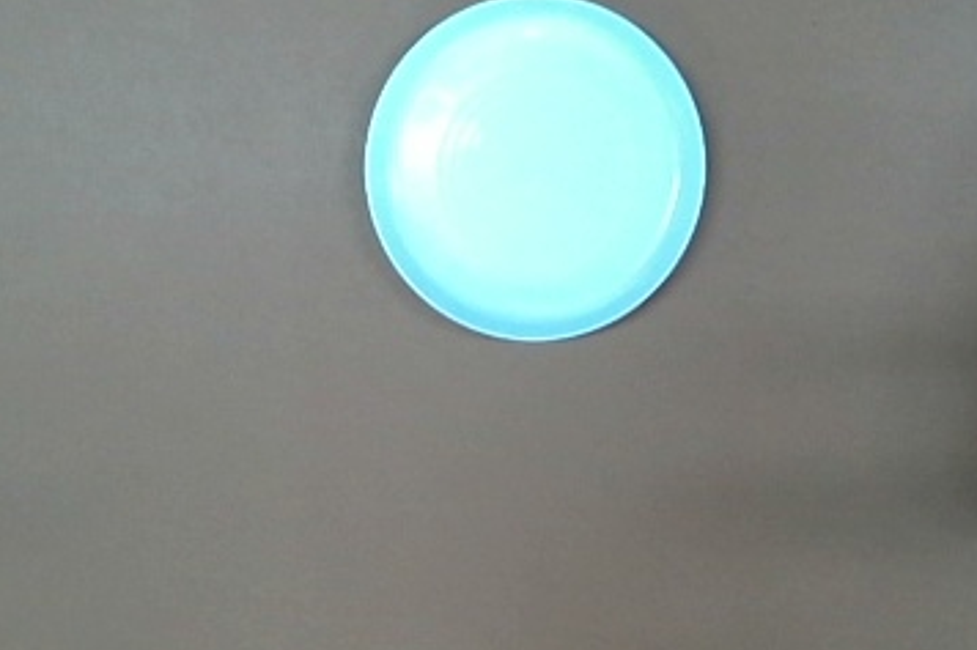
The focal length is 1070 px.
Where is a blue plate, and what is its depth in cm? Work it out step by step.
Pixel: (533, 146)
Edge pixels: (366, 168), (703, 168)
Size in the image = 703 - 366 = 337 px
Physical size ≈ 18.5 cm
Depth = focal length * physical size / size in the image = 1070 * 18.5 / 337 = 58.7 cm
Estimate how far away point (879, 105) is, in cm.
58.0
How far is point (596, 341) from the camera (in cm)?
61.1
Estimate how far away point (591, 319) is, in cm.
59.4
